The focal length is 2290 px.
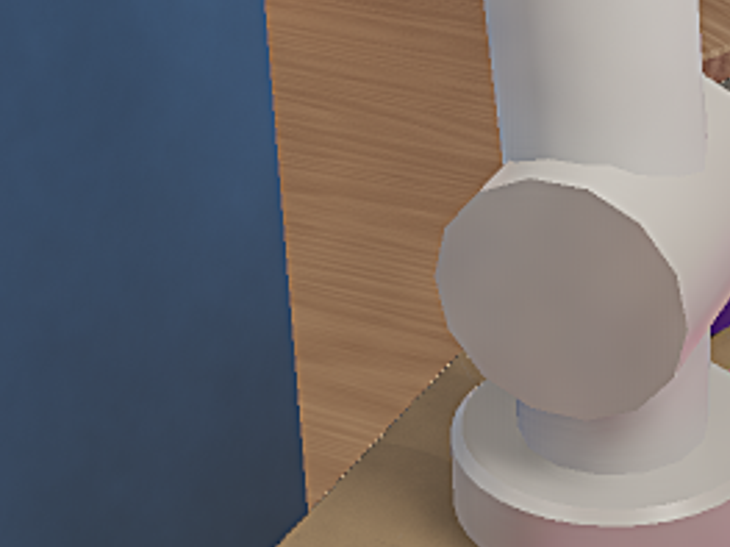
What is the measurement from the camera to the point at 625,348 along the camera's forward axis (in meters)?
0.736

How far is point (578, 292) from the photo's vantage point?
0.735m

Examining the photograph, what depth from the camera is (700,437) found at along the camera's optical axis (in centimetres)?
79.7

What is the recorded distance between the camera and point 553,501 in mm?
773

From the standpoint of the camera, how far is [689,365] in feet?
2.542

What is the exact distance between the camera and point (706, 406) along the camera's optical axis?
0.800 metres

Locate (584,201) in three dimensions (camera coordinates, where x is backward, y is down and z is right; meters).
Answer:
(-0.717, -0.023, 0.069)

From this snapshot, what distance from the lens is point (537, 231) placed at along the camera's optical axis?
731 mm

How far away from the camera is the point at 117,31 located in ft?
3.336

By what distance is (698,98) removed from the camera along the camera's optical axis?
737 mm
